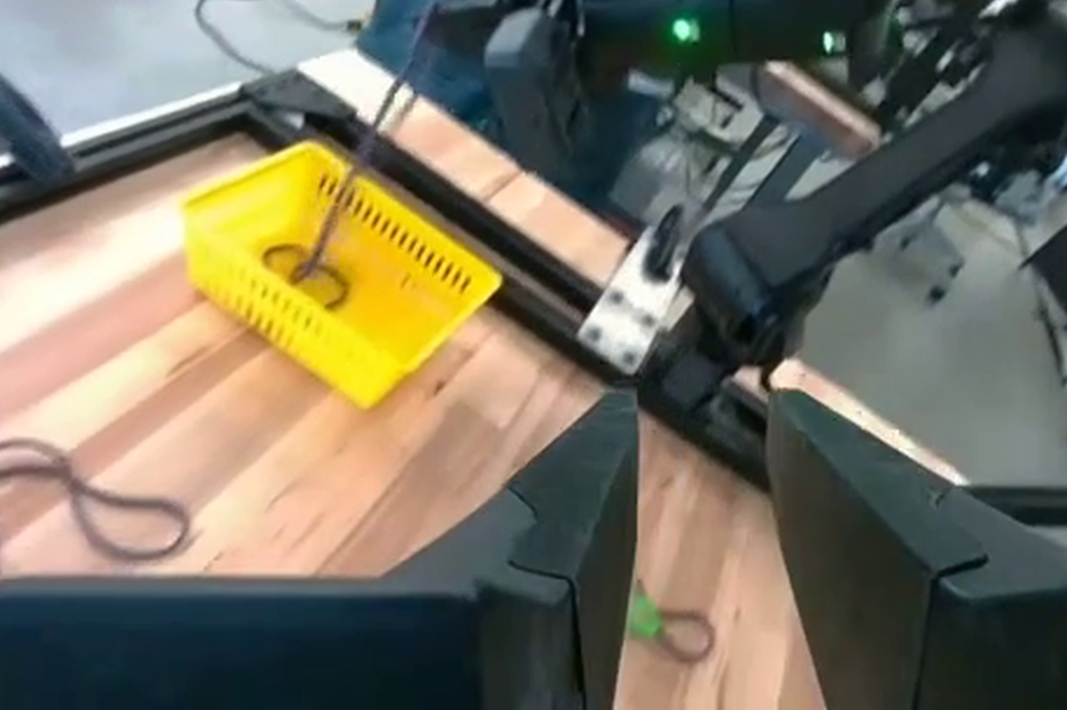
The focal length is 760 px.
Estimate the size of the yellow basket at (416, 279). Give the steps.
Real size ~ 15.9 cm
Edge pixels: (212, 183), (437, 346)
Size in the image = sqrt((437 - 212)**2 + (346 - 183)**2) = 278 px
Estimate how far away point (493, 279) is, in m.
0.479
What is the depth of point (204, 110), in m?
0.509
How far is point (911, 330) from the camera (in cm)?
295.8
